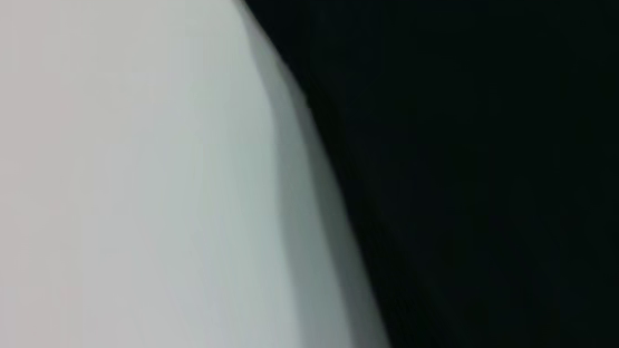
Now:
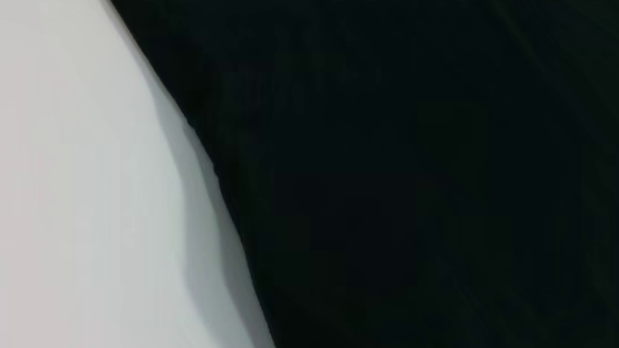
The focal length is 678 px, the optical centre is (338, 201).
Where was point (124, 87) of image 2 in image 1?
[218, 23]
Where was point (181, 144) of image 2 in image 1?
[271, 79]
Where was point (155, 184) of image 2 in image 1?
[249, 117]
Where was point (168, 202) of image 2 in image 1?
[262, 134]
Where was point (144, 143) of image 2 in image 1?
[238, 77]
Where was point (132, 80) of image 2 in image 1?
[224, 17]
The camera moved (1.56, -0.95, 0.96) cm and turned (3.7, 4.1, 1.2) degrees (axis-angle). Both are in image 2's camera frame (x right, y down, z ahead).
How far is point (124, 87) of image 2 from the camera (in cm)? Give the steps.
In image 1: (218, 23)
Lens distortion: small
Corrected for the turn = (218, 23) rotated by (-3.7, -4.1, -1.2) degrees = (166, 70)
Disparity in x = 166 - 124 = 42 px
Pixels from centre = 166 - 338 = -172 px
Depth = (focal length · move right - pixels from centre · move ahead) / disparity = (678 · 1.56 - (-172) · 0.96) / 42 = (1057.68 - (-165.12)) / 42 = 1222.8 / 42 = 29.1 cm
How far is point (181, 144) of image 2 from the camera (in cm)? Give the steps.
In image 1: (271, 79)
Lens distortion: small
Corrected for the turn = (271, 79) rotated by (-3.7, -4.1, -1.2) degrees = (220, 125)
Disparity in x = 220 - 181 = 39 px
Pixels from centre = 220 - 338 = -118 px
Depth = (focal length · move right - pixels from centre · move ahead) / disparity = (678 · 1.56 - (-118) · 0.96) / 39 = (1057.68 - (-113.28)) / 39 = 1170.96 / 39 = 30.0 cm
